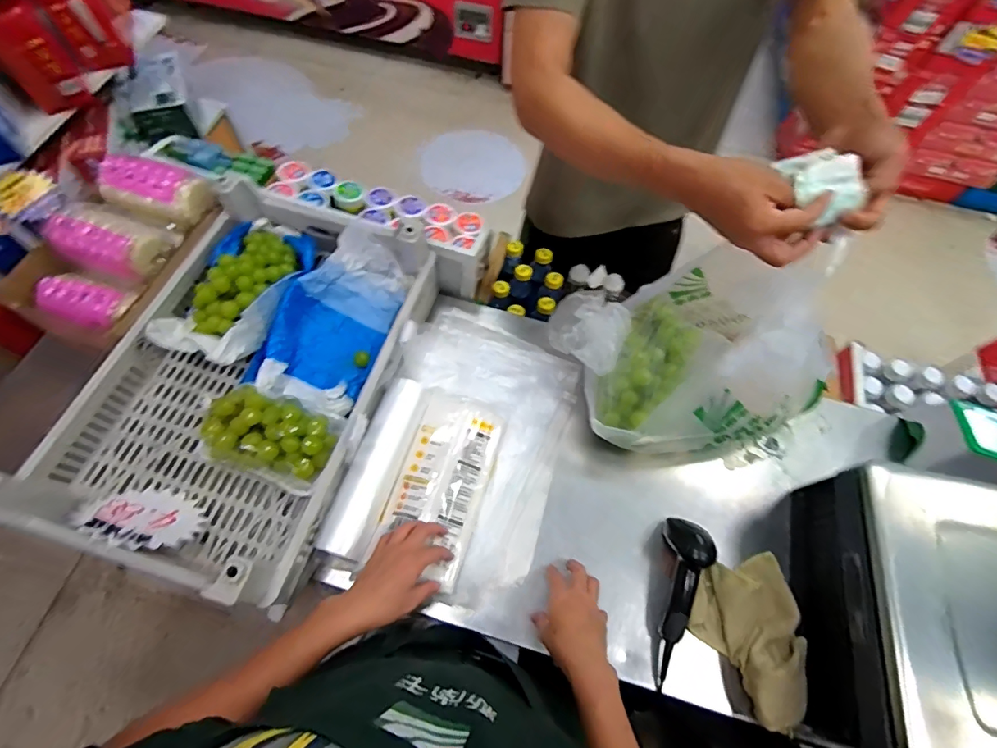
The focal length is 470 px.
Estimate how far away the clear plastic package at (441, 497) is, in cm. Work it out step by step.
Endpoints: (484, 408), (428, 578)
Actual size ≈ 26.0 cm
Size in the image = sqrt((484 - 428)^2 + (578 - 408)^2) = 179 px
Distance from the camera = focal length * actual size / size in the image = 470 * 26.0 / 179 = 68.3 cm
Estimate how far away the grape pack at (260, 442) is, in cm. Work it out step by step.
Endpoints: (205, 413), (330, 457)
Actual size ≈ 18.7 cm
Size in the image = sqrt((330 - 205)^2 + (457 - 413)^2) = 133 px
Distance from the camera = focal length * actual size / size in the image = 470 * 18.7 / 133 = 66.1 cm
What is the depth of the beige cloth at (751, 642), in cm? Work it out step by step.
Endpoints: (714, 564), (790, 733)
Actual size ≈ 24.3 cm
Size in the image = sqrt((790 - 714)^2 + (733 - 564)^2) = 185 px
Distance from the camera = focal length * actual size / size in the image = 470 * 24.3 / 185 = 61.7 cm
